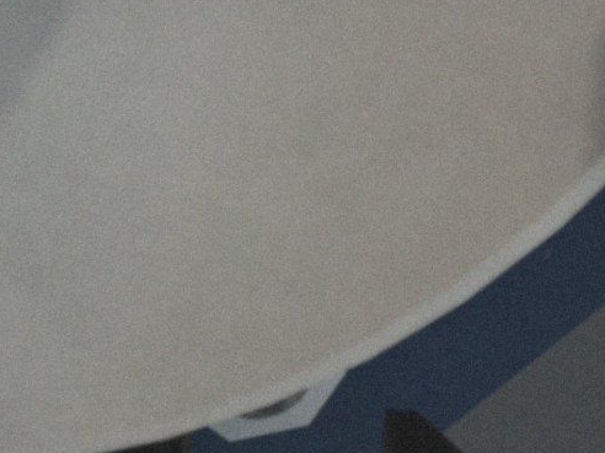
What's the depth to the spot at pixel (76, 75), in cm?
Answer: 9.2 centimetres, roughly.
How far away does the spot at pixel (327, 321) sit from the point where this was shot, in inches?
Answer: It's 2.8 inches away.
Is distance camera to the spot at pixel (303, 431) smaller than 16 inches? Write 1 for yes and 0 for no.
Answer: 1
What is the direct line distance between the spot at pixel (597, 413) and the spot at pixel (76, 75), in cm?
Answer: Somewhere around 224.8 centimetres.
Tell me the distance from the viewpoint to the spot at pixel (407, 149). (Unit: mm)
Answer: 77 millimetres.
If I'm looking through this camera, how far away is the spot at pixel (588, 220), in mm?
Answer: Maybe 152 millimetres.
